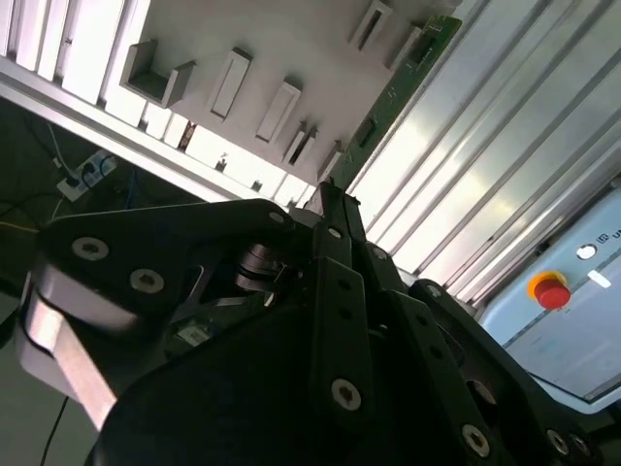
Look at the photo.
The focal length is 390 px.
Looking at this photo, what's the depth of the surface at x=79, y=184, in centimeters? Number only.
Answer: 129.0
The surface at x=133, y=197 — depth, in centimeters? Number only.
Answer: 131.8
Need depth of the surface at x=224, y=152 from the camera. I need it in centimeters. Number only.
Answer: 36.7
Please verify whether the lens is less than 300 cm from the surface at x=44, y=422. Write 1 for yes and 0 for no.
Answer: 1
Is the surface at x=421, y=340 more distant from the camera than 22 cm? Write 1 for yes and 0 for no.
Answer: 0
